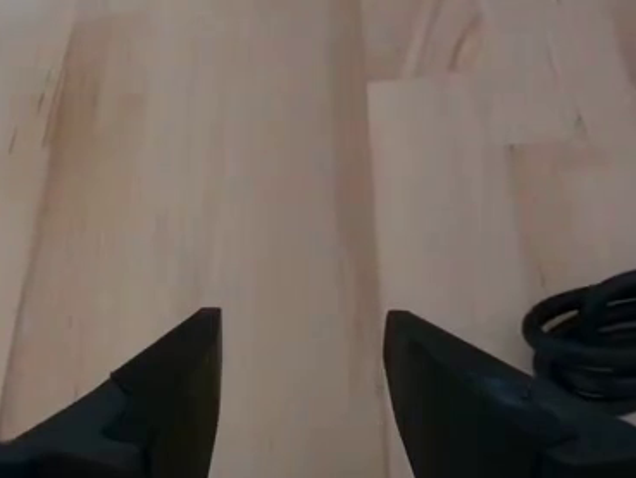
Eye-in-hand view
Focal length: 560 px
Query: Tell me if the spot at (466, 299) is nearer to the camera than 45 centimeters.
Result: Yes.
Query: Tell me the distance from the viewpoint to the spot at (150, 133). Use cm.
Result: Approx. 23.3 centimeters.
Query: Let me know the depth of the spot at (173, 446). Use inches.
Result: Approx. 2.6 inches.
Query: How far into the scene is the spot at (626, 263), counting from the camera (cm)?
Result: Approx. 18.8 centimeters.
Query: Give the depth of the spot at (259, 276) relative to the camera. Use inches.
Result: Approx. 7.9 inches.
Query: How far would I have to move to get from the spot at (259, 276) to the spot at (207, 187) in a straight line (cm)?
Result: Approx. 4.5 centimeters.
